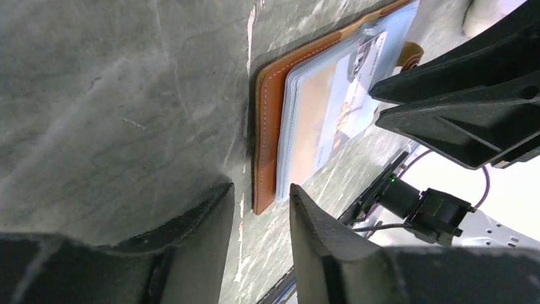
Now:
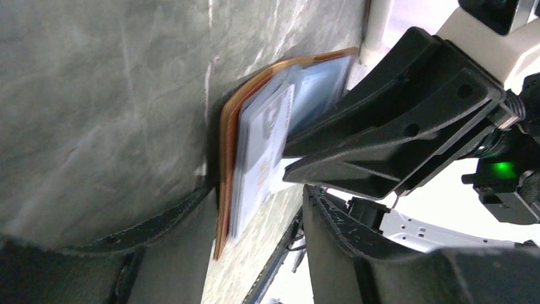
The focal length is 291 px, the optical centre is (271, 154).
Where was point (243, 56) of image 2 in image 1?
[296, 5]
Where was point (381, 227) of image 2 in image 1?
[460, 226]
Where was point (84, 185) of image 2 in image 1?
[112, 116]
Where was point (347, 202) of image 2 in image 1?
[420, 192]
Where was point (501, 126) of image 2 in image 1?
out of view
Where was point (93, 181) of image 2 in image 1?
[121, 114]
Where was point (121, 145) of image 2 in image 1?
[149, 83]
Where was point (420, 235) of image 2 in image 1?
[511, 244]
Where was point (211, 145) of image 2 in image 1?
[255, 101]
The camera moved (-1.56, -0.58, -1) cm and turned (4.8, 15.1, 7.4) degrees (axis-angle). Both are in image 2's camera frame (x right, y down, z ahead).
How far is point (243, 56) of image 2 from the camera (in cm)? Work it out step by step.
Same point in image 1: (296, 5)
Lens distortion: small
Without the rotation = (296, 5) rotated by (-4.8, -15.1, -7.4) degrees = (202, 35)
Parallax in x = 202 − 243 = -41 px
Pixels from centre = 202 − 271 = -69 px
Depth = (focal length × move right − pixels from centre × move ahead) ÷ parallax = (291 × (-1.56) − (-69) × (-1)) ÷ (-41) = (-453.96 − 69) ÷ (-41) = -522.96 ÷ (-41) = 12.8 cm
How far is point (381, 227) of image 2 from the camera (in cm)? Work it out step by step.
Same point in image 1: (460, 226)
Lens distortion: small
Without the rotation = (460, 226) rotated by (-4.8, -15.1, -7.4) degrees = (376, 224)
Parallax in x = 376 − 381 = -5 px, too small to triangulate
Estimated depth ≈ 52.0 cm
